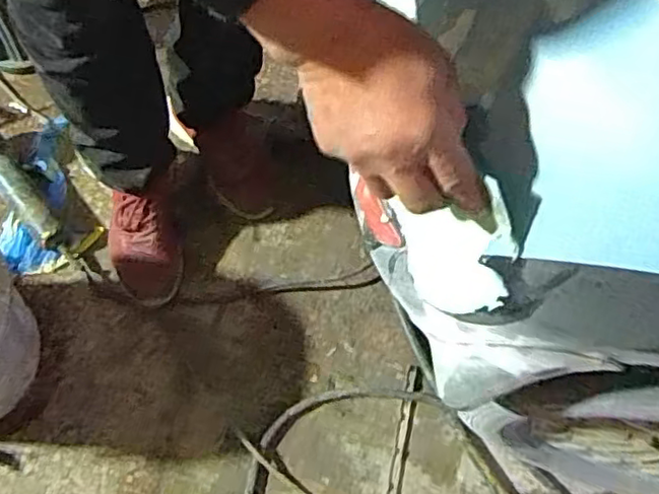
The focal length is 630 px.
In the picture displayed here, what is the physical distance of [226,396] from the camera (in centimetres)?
93.2

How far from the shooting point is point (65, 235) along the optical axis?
97.3 cm

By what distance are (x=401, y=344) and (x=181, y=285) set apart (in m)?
0.349

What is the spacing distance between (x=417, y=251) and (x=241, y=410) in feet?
1.546

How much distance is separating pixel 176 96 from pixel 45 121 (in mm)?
324

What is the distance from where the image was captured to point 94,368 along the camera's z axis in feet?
3.032

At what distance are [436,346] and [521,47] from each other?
30.1cm

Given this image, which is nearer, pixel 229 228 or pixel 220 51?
pixel 220 51

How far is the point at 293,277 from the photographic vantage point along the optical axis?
1016mm

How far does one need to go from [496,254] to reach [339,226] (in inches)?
23.00

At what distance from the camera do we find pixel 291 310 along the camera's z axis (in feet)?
3.264

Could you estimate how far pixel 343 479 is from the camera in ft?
2.992

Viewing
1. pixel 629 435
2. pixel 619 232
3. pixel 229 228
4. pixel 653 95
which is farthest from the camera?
pixel 229 228

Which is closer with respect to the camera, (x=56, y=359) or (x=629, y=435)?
(x=629, y=435)

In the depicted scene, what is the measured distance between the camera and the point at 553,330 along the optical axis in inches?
18.97

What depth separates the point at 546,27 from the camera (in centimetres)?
40.9

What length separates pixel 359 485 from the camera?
2.990 feet

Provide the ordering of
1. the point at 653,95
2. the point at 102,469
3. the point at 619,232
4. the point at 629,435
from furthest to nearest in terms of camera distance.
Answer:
the point at 102,469 > the point at 629,435 > the point at 619,232 > the point at 653,95

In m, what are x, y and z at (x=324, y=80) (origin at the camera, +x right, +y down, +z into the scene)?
(-0.004, -0.105, 0.391)

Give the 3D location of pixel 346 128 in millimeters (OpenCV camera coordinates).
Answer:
(10, -76, 398)

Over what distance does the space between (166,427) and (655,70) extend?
769 mm

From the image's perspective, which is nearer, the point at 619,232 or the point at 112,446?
the point at 619,232

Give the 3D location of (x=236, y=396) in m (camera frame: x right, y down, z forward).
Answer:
(-0.140, 0.215, 0.934)
